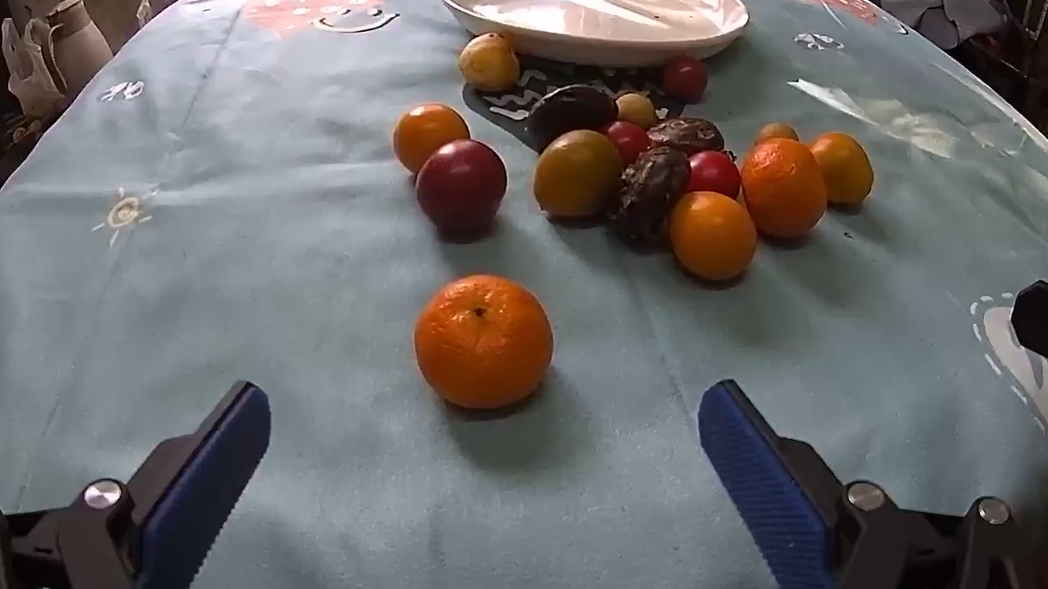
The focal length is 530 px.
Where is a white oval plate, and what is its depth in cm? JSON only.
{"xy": [575, 7], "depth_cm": 43.1}
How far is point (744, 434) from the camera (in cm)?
8.8
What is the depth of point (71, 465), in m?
0.144
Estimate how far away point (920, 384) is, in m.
0.147
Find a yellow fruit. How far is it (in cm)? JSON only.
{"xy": [489, 65], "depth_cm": 31.8}
